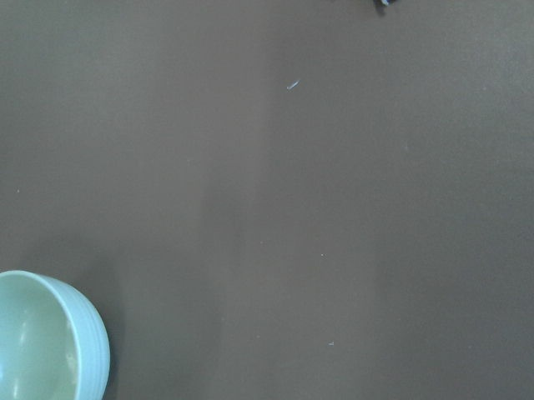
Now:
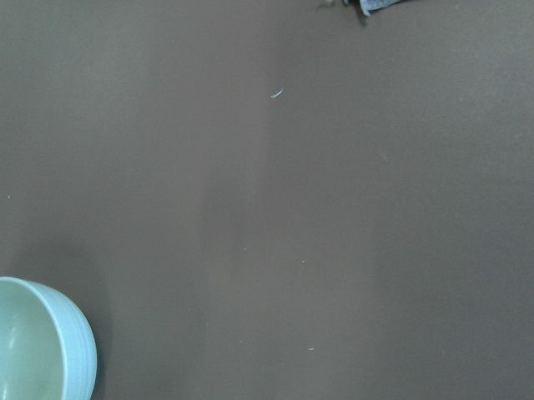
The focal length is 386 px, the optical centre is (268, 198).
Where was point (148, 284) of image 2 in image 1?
[162, 279]
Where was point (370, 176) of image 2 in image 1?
[390, 167]
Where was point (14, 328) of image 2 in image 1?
[25, 324]
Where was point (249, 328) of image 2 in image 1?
[266, 323]
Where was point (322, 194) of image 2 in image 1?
[340, 186]
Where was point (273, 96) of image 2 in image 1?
[289, 87]
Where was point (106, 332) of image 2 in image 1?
[118, 327]
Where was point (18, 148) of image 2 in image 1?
[28, 142]
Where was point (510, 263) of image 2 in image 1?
out of view
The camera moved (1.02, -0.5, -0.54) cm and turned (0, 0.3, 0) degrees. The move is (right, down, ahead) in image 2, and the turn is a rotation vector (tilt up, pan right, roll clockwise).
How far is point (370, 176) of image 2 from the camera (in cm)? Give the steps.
In image 1: (390, 167)
Lens distortion: small
Without the rotation = (390, 167) rotated by (0, -0.3, 0) degrees = (388, 167)
Disparity in x = 388 - 370 = 18 px
Pixels from centre = 388 - 268 = 120 px
Depth = (focal length * move right - pixels from centre * move ahead) / disparity = (386 * 1.02 - 120 * (-0.54)) / 18 = (393.72 - (-64.8)) / 18 = 458.52 / 18 = 25.5 cm
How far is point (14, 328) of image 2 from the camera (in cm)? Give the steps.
In image 1: (25, 324)
Lens distortion: small
Without the rotation = (25, 324) rotated by (0, -0.3, 0) degrees = (22, 324)
Disparity in x = 22 - 14 = 8 px, too small to triangulate
Depth ≈ 31.4 cm
